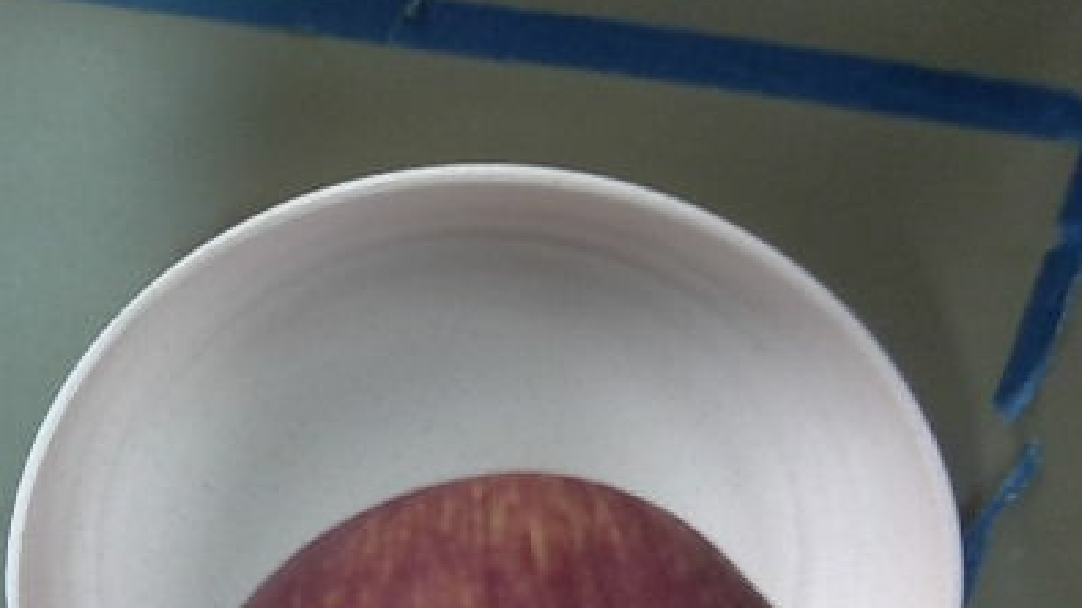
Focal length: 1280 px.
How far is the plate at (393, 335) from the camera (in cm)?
25.0
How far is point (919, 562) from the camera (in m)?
0.26
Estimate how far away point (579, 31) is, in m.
0.25
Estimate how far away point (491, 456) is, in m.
0.28
